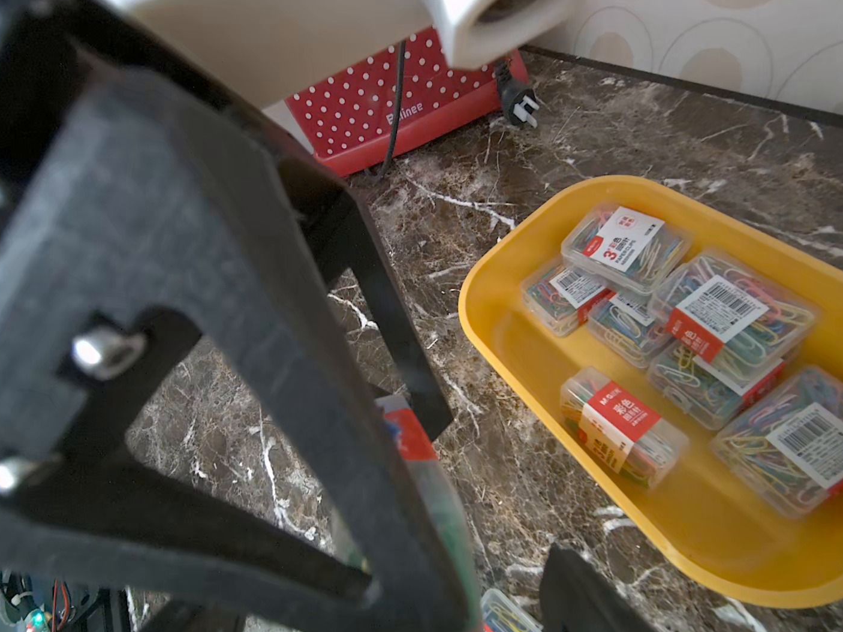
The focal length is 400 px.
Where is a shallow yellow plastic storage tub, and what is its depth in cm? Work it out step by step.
Pixel: (776, 561)
Opposite edges: (646, 535), (788, 246)
Size in the image = sqrt((788 - 646)^2 + (535 - 246)^2) = 322 px
Physical size: about 17.2 cm
Distance from the camera = focal length * physical size / size in the image = 400 * 17.2 / 322 = 21.4 cm
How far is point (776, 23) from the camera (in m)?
0.337
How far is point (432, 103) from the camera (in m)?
0.457
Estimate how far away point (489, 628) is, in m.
0.236
